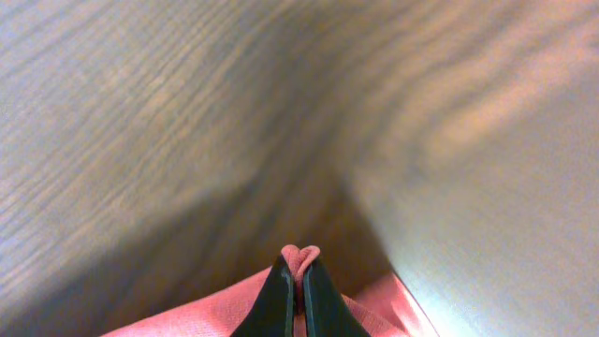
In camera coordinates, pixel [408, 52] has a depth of 6.3 inches.
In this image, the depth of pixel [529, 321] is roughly 5.9 inches.
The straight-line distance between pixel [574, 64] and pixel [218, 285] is 8.6 inches.
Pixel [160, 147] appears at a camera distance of 7.0 inches.
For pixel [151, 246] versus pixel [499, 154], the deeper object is pixel [151, 246].
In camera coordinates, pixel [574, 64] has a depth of 5.9 inches.
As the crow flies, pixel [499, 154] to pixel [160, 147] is 7.3 inches.
